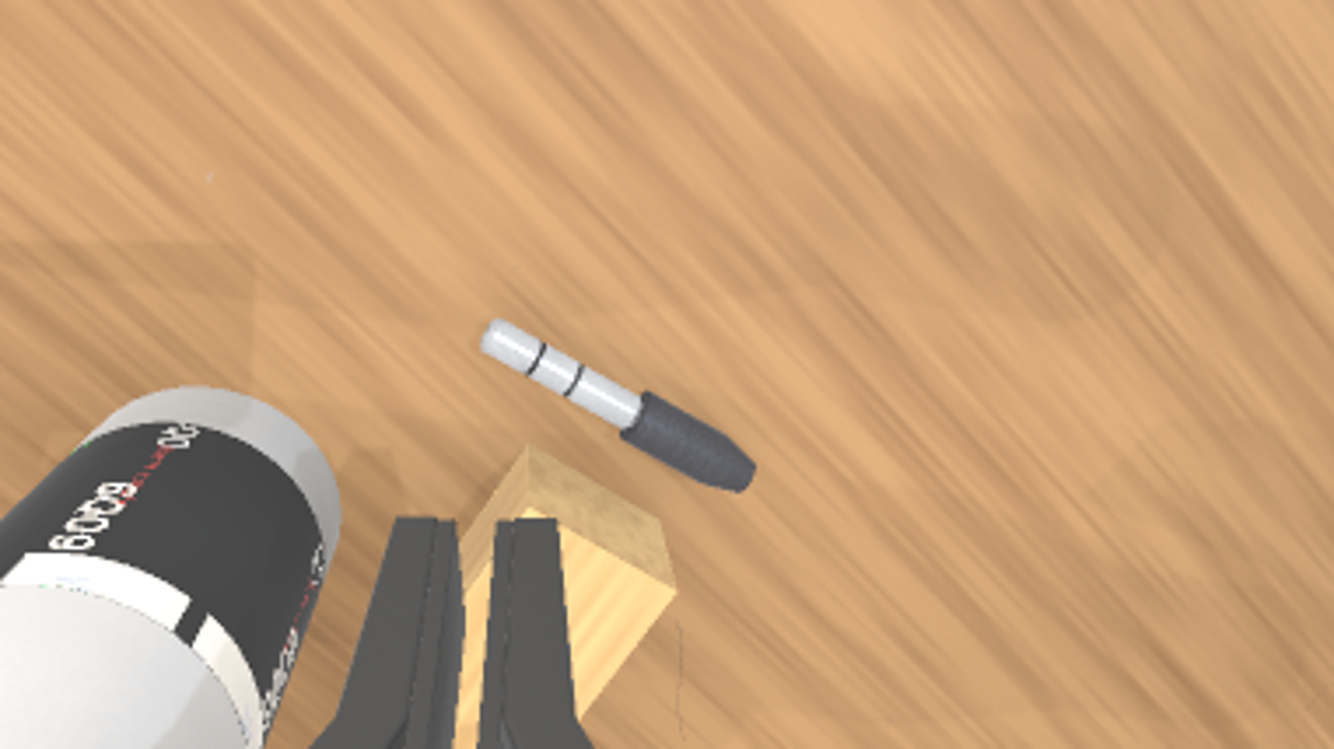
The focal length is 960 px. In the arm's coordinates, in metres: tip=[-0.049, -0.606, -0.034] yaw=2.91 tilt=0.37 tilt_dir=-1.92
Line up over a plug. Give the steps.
Plug: pixel (631, 411)
Spot straight below the gripper: (499, 363)
Gap right in the image ≈ 0.023 m
Gap up in the image ≈ -0.006 m
Image right, in the arm's axes = (cos(yaw), sin(yaw)) = (cos(2.91), sin(2.91)) = (-0.973, 0.230)
Image up, in the arm's axes = (-sin(yaw), cos(yaw)) = (-0.230, -0.973)
Move = gap right × image right + gap up × image up = 0.023 × (-0.973, 0.230) + (-0.006) × (-0.230, -0.973) = (-0.021, 0.011) m
New position = tip + move = (-0.049, -0.606) + (-0.021, 0.011) = (-0.070, -0.595) m
Distance to move = √((-0.021)² + 0.011²) = 0.024 m
Lined up already (within 0.02 m)? 0.024 ≥ 0.02, so no
